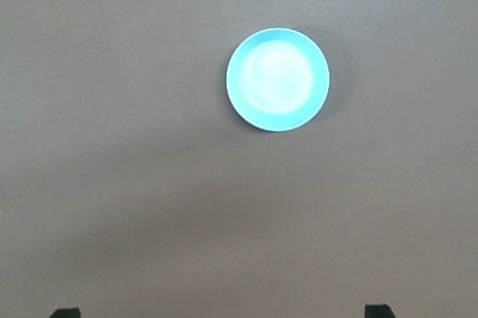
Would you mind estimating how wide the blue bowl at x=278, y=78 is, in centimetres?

12.6 centimetres.

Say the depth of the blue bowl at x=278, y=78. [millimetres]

598 millimetres.

